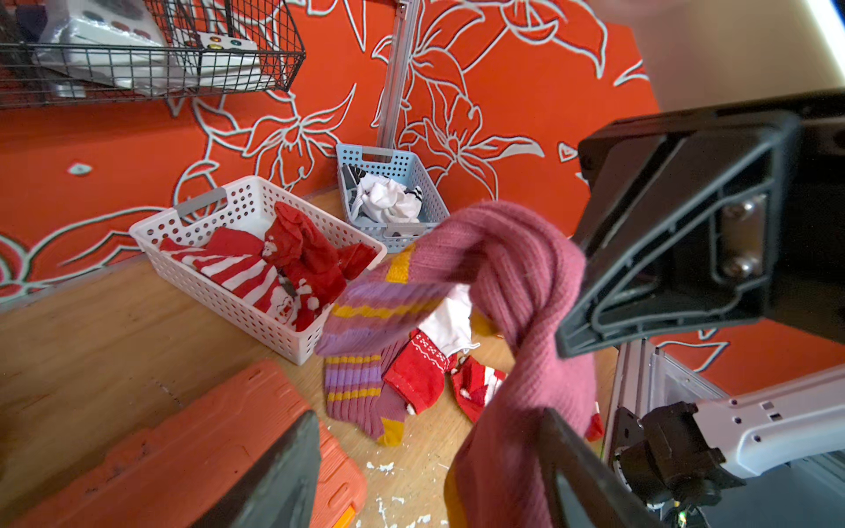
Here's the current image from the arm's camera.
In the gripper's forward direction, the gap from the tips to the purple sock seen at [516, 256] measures 2 cm.
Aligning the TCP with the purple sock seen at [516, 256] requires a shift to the right.
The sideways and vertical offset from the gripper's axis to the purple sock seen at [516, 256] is 3 cm right and 5 cm up.
